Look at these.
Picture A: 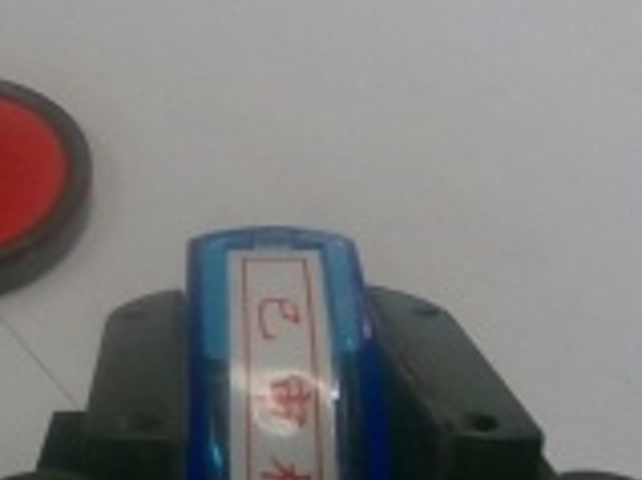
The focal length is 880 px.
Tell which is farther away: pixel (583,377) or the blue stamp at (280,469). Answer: Pixel (583,377) is further away.
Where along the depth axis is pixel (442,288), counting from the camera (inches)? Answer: About 9.4 inches.
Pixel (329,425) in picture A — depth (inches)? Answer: Approximately 3.5 inches.
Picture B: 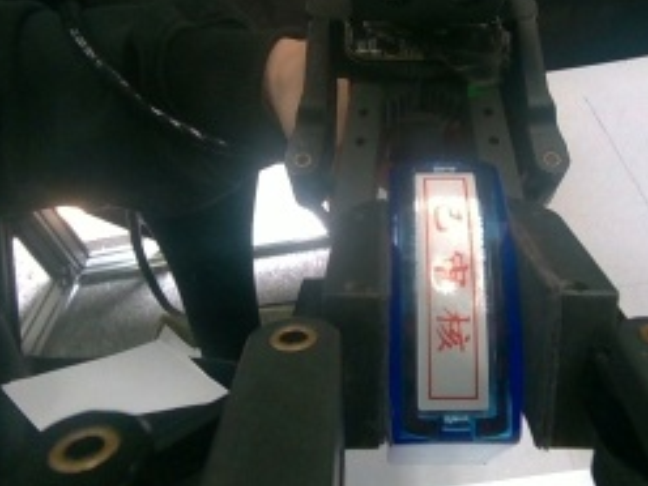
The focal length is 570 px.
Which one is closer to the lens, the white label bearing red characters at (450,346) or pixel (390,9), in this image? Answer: The white label bearing red characters at (450,346).
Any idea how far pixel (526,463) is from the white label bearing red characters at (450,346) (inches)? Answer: It comes to 7.9 inches.
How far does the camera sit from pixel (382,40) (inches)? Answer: It's roughly 6.6 inches from the lens.
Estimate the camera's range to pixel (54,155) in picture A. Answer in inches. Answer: Around 9.1 inches.
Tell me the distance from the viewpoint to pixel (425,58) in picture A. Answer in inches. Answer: I'd estimate 11.5 inches.
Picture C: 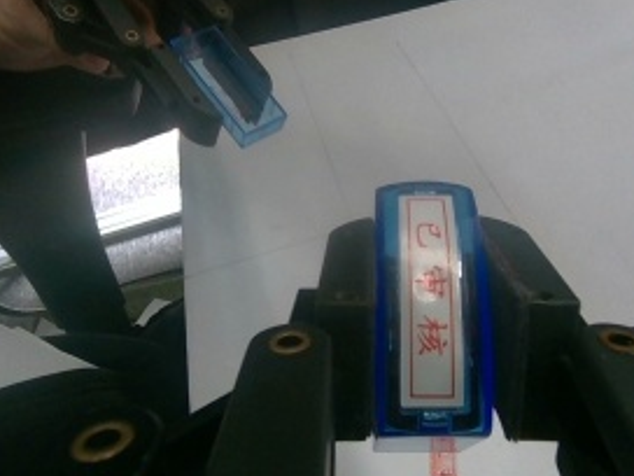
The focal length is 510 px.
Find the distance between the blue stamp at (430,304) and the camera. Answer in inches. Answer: I'd say 3.4 inches.
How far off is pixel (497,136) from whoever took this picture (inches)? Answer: Estimated at 13.4 inches.
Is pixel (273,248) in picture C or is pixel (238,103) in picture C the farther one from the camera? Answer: Pixel (273,248) in picture C, it's more distant.
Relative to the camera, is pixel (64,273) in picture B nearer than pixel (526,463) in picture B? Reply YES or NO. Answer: NO
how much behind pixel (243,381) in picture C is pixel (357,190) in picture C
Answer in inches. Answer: Pixel (357,190) in picture C sits 10.6 inches further back.
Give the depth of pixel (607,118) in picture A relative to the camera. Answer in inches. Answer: That's 11.3 inches.
